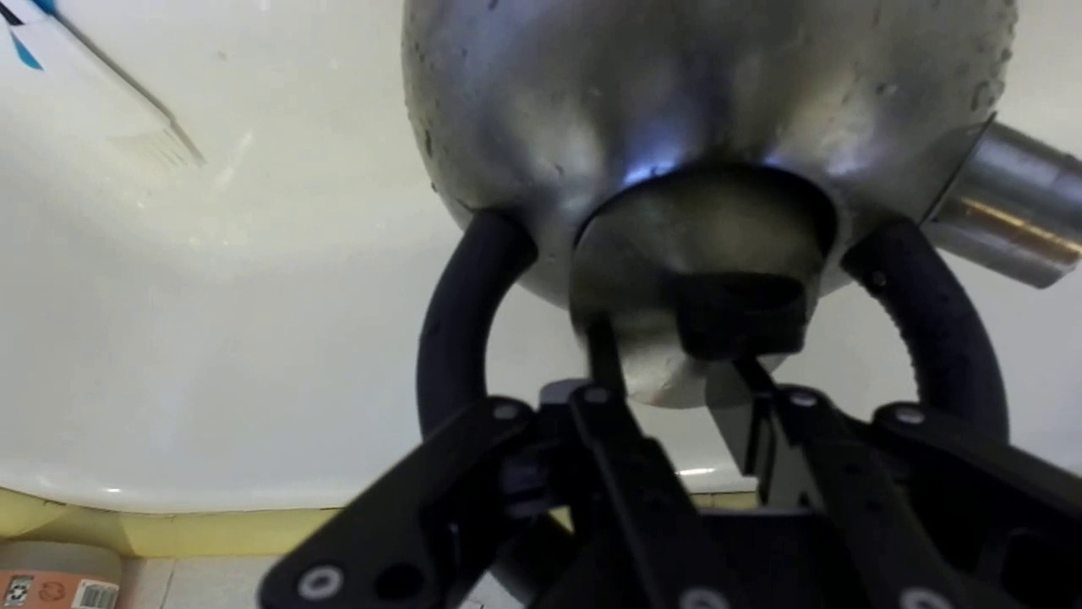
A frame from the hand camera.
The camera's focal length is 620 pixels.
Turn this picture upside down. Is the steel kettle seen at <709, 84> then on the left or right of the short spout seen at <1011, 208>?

right

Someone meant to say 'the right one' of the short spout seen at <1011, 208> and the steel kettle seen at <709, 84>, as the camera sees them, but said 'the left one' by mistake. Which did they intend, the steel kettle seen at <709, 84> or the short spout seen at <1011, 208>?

the short spout

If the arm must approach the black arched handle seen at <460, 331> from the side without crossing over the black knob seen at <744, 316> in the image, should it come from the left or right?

left

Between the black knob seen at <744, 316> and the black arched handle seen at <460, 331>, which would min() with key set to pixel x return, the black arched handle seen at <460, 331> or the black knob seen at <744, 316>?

the black arched handle

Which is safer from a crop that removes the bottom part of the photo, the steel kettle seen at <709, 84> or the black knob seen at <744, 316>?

the steel kettle

